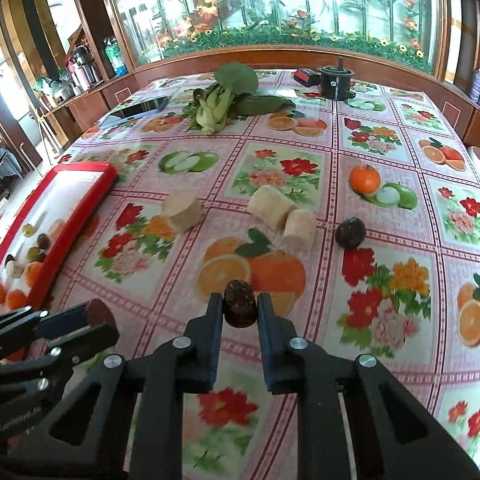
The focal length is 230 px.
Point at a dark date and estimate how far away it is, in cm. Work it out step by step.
Pixel: (239, 303)
Endpoints: (240, 280), (240, 328)
Span in pixels = 328 - 280 = 48 px
True span ≈ 2.6 cm
Distance = focal length * true span / span in pixels = 230 * 2.6 / 48 = 12.5 cm
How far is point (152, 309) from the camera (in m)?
0.176
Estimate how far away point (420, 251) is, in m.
0.164
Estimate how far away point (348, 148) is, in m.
0.252
